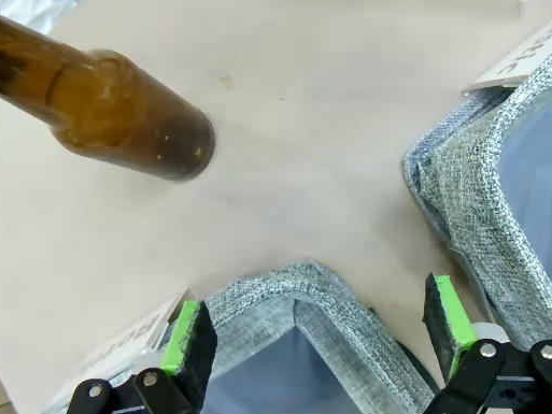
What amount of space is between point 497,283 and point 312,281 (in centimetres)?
8.7

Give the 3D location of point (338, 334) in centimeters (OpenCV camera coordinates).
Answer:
(3.9, 8.1, 23.4)

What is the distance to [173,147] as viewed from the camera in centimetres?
21.5

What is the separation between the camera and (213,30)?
0.27m

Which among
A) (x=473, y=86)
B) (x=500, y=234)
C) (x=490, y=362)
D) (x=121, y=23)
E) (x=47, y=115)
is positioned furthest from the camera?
(x=121, y=23)

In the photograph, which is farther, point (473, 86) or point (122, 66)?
point (473, 86)

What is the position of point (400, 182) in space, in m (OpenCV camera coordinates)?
(0.080, -0.016, 0.241)

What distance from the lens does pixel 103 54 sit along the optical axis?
0.16 m

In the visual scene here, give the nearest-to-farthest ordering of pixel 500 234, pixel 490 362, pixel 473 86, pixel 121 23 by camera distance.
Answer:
pixel 490 362, pixel 500 234, pixel 473 86, pixel 121 23

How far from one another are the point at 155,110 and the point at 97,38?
0.586 ft

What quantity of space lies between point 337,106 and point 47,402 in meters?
0.36

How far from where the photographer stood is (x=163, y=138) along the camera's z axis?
0.20m

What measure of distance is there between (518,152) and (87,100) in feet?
0.82

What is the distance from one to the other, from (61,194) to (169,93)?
0.16 metres

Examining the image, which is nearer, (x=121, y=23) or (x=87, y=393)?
(x=87, y=393)

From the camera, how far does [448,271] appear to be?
23.2cm

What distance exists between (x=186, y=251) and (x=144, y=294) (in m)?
0.05

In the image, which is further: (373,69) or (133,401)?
(373,69)

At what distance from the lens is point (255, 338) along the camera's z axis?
0.25 m

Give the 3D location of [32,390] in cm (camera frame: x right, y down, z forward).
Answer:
(-23.7, 17.9, 29.5)

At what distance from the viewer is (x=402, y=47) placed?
0.24 metres

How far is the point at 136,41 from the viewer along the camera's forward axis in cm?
28.6

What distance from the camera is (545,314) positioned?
12.4 cm
